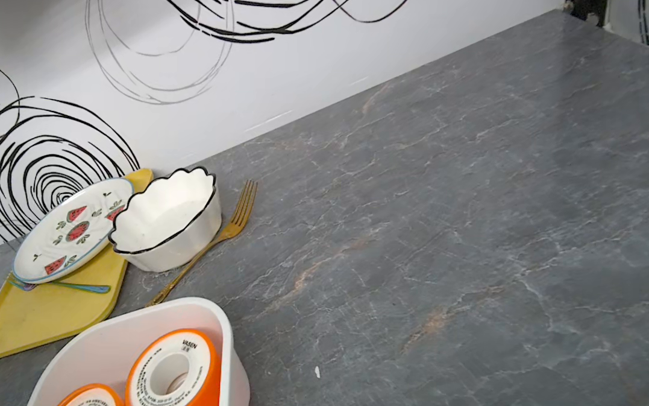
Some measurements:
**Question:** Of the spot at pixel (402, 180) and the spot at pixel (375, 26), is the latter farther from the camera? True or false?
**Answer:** true

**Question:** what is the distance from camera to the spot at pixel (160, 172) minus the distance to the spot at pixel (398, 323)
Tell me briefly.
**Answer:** Something like 32.3 cm.

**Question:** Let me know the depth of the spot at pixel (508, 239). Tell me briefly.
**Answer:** 33.7 cm from the camera.

